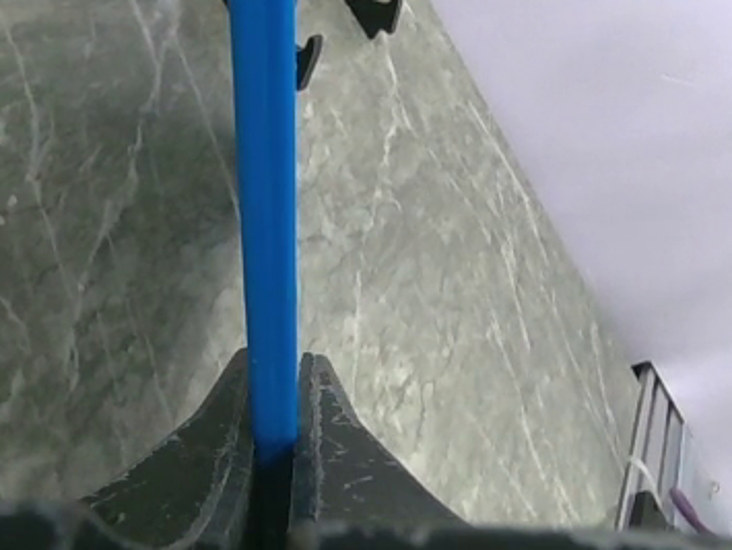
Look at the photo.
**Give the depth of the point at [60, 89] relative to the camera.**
307 mm.

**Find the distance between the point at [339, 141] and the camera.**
472 mm.

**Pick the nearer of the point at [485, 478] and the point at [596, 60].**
The point at [485, 478].

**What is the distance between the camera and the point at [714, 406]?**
803 mm.

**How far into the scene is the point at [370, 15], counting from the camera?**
564 mm.

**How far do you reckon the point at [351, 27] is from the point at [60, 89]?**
283 mm.

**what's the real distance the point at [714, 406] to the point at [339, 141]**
528 mm.

